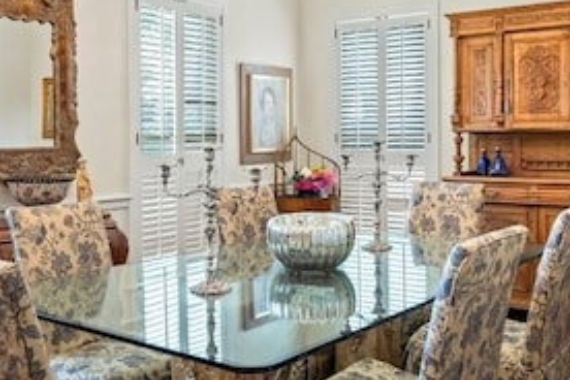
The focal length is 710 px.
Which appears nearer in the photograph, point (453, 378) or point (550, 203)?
point (453, 378)

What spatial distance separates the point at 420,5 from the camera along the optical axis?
19.3ft

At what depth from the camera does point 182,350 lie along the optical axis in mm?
1997

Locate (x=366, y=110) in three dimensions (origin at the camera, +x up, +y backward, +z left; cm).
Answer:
(70, -618, -71)

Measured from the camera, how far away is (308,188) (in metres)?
5.64

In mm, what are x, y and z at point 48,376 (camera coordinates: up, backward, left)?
(-449, -1722, 570)

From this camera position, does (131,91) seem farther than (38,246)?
Yes

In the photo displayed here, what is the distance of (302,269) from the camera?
2.92 m

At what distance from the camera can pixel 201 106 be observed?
552 centimetres

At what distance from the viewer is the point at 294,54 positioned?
6.52 m

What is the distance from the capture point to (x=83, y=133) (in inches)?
182

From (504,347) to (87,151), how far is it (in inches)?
118

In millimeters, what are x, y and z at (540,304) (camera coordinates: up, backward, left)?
(-402, -2527, -898)

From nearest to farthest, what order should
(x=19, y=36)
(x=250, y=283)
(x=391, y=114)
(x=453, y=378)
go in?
(x=453, y=378)
(x=250, y=283)
(x=19, y=36)
(x=391, y=114)

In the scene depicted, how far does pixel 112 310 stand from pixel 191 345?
1.63ft

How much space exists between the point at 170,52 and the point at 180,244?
143 cm

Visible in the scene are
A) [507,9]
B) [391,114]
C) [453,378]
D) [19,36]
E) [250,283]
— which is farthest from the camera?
[391,114]

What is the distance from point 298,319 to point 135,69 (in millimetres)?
3133

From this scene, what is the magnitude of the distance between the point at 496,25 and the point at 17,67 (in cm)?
331

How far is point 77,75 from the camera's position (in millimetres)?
4550

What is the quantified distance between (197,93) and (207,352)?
3.73 m

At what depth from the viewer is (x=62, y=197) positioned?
431 cm

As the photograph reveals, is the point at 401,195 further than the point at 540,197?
Yes
